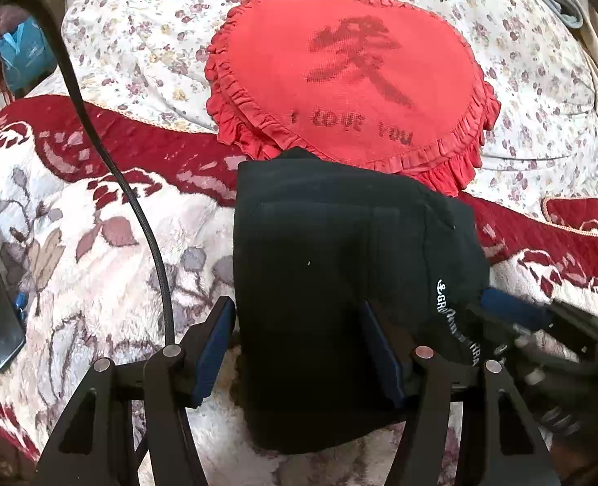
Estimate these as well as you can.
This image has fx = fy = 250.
(1) Where along the depth axis is the blanket at (95,262), counting from the camera? Report lengths in centimeters. Format: JSON
Solution: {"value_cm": 16.6}
(2) The red cushion at (353,77) — depth? Report lengths in centimeters. Format: JSON
Solution: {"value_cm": 22.1}
(3) Which of the two, the spot at pixel (289,33) or the black pants at (341,270), is further from the camera? Format: JSON
Solution: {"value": "spot at pixel (289,33)"}
(4) Under 10 cm from the camera, the spot at pixel (294,79)? Format: JSON
Solution: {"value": false}
(5) How far is the spot at pixel (296,373) from where the picture was taken? Report lengths in centimeters. Format: JSON
Solution: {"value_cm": 10.8}
